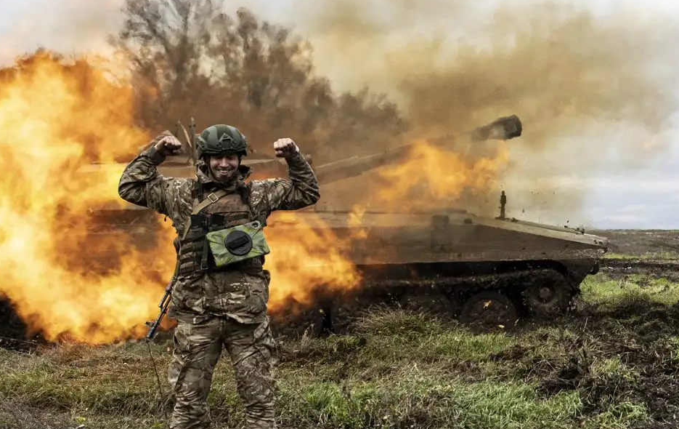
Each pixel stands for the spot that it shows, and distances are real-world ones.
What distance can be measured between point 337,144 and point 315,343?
5994 mm

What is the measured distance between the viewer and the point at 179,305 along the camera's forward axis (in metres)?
4.86

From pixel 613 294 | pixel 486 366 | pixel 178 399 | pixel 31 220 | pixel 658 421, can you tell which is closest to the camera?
pixel 178 399

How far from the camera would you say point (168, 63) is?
51.9 feet

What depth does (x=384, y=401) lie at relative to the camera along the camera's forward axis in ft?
20.5

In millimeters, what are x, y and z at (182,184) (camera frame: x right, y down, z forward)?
(-1091, -210, 5073)

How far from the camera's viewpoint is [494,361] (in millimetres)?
8300

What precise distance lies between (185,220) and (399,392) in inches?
103

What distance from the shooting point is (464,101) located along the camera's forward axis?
44.2 feet

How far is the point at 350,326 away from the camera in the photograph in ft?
35.5

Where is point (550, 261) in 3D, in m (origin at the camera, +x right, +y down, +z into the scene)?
(3.38, 0.75, 11.89)

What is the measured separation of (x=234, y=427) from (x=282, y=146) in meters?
2.48

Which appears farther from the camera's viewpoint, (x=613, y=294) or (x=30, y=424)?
(x=613, y=294)

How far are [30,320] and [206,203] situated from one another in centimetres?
615

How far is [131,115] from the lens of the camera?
11.6 meters

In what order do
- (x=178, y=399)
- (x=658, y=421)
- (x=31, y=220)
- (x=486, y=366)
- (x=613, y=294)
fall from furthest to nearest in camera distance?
(x=613, y=294), (x=31, y=220), (x=486, y=366), (x=658, y=421), (x=178, y=399)

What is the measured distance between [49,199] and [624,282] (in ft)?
42.8

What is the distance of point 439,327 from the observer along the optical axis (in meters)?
10.3

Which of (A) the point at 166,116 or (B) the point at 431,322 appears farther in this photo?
(A) the point at 166,116

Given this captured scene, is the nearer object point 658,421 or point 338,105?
point 658,421

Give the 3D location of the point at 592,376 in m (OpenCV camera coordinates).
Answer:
(2.36, 1.51, 6.98)

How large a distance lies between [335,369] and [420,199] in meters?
4.86

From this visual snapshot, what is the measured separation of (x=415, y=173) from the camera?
486 inches
